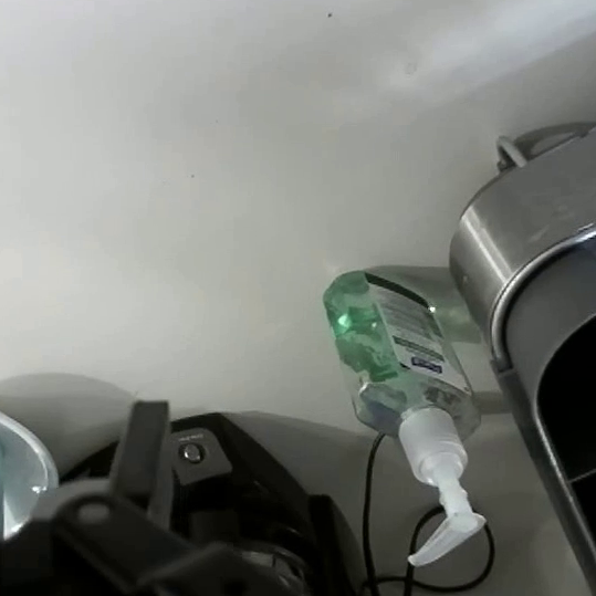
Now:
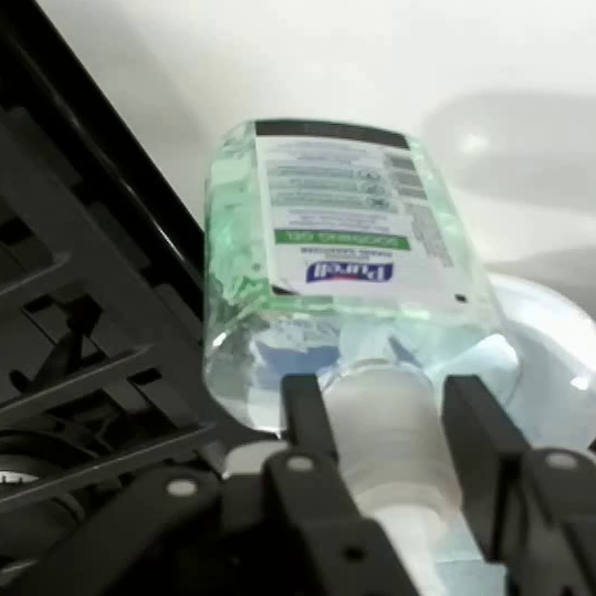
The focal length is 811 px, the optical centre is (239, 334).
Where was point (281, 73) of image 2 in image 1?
out of view
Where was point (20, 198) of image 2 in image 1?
out of view
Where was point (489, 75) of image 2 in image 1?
out of view
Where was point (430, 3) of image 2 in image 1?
out of view
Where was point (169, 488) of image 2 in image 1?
on the gripper
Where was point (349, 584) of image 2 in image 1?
on the gripper
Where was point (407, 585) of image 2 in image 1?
on the gripper
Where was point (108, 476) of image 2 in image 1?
out of view
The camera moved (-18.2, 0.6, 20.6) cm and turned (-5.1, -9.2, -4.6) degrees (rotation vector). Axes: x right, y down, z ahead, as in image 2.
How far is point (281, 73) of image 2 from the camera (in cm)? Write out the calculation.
In image 1: out of view, so can't triangulate
Depth by eye ≈ 27.6 cm
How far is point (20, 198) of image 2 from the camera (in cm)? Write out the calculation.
In image 1: out of view, so can't triangulate
Depth by eye ≈ 28.0 cm
